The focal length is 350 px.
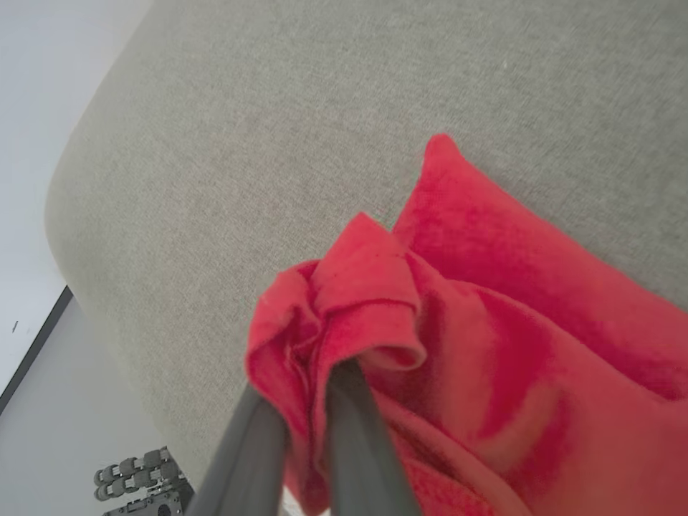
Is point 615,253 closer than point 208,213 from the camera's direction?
Yes

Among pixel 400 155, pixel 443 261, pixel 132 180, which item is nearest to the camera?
pixel 443 261

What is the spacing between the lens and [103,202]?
0.312 m

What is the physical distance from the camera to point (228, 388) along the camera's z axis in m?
0.212

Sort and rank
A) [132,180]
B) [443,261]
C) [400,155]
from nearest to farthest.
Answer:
[443,261] → [400,155] → [132,180]

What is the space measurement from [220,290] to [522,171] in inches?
7.20

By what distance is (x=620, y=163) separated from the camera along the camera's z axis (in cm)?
15.7

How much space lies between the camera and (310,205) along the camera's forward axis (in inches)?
8.39

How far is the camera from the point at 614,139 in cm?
16.1

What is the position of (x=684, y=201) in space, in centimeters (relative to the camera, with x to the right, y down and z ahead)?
(13.0, -2.2, 14.5)

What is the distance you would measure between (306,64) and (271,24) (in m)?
0.069

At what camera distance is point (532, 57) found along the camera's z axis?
0.187m

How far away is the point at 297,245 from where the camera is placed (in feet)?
0.686

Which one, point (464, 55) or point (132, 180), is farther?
point (132, 180)

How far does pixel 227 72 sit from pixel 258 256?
0.555 ft

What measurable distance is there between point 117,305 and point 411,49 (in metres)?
0.292

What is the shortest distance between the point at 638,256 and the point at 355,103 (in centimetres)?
16.1

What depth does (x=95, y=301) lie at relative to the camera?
298mm

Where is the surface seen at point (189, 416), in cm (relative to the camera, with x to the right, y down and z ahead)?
(-10.2, 10.6, 22.4)

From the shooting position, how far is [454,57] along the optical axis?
20.4 cm

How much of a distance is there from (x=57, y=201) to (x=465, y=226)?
0.431 m

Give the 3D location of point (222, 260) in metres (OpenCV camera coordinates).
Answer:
(-0.082, 0.002, 0.232)

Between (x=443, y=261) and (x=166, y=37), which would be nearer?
(x=443, y=261)
